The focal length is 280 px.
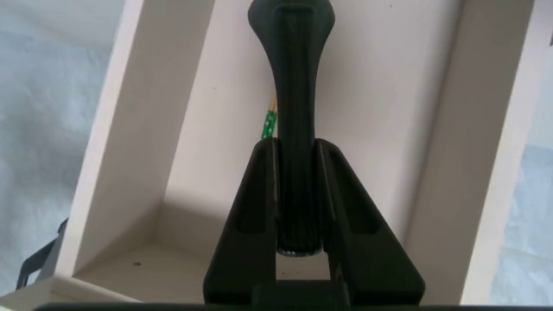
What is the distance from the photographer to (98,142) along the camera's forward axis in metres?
0.27

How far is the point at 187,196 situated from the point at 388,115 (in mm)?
305

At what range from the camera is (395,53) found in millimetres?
377

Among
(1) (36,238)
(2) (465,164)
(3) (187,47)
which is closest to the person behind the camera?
(2) (465,164)

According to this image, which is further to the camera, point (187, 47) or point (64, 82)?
point (64, 82)

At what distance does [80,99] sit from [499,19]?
104.5cm

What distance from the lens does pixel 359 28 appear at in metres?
0.38

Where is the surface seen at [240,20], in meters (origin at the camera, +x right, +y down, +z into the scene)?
(-0.048, -0.191, 0.392)

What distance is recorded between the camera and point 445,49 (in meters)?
0.37

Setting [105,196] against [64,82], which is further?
[64,82]

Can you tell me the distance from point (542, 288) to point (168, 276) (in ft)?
2.84

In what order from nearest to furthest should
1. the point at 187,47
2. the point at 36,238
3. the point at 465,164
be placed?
1. the point at 465,164
2. the point at 187,47
3. the point at 36,238

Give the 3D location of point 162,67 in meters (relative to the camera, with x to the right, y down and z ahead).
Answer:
(-0.129, -0.101, 0.320)

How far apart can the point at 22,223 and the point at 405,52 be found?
1116mm

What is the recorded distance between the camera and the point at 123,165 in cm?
30.0

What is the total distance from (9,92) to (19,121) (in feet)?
0.38

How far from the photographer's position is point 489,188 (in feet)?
0.73

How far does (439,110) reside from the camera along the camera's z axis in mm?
353

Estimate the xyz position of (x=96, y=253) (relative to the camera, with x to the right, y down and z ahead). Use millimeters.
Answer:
(-187, 102, 291)

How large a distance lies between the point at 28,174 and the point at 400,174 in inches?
42.03

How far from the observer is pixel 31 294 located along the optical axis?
0.818 feet

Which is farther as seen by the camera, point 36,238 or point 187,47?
point 36,238

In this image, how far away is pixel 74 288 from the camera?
26.5 centimetres
